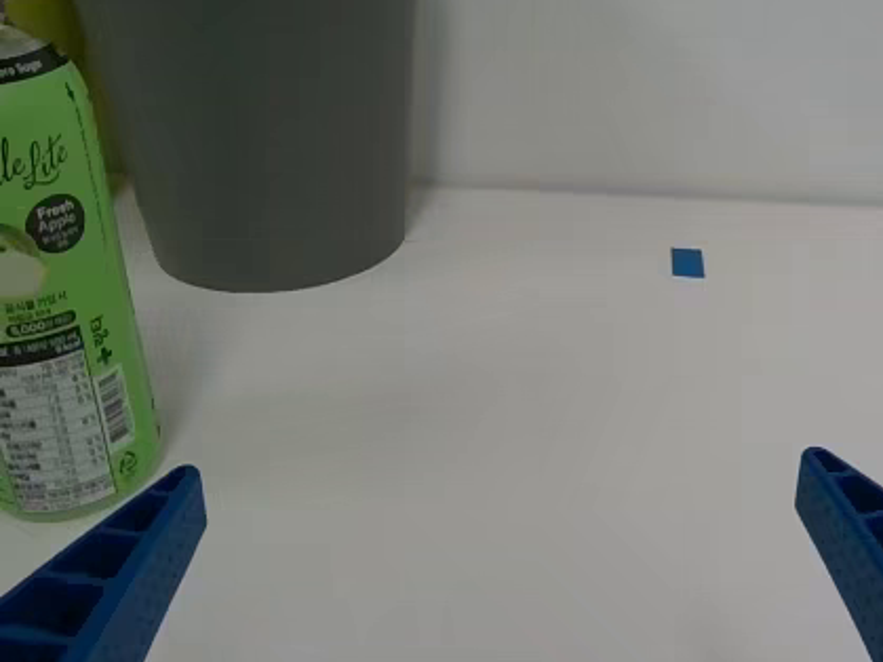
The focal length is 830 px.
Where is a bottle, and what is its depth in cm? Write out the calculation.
Position in the image: (60, 348)
Edges: (80, 72), (80, 515)
Span in the image = 515 - 72 = 443 px
Real span: about 16.0 cm
Distance = focal length * real span / span in the image = 830 * 16.0 / 443 = 30.0 cm
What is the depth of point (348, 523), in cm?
30.7
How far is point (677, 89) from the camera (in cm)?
56.6
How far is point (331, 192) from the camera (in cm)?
45.3
